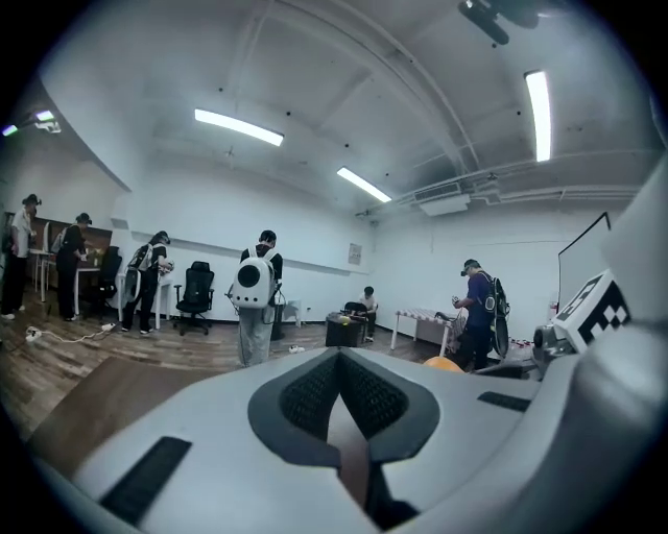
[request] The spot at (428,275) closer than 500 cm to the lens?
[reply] yes
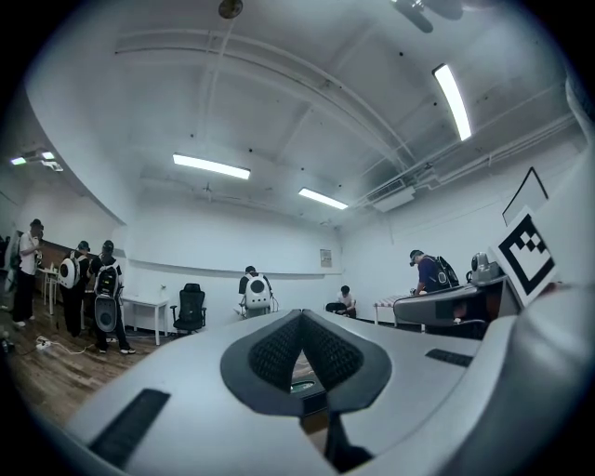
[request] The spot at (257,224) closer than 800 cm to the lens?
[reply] yes
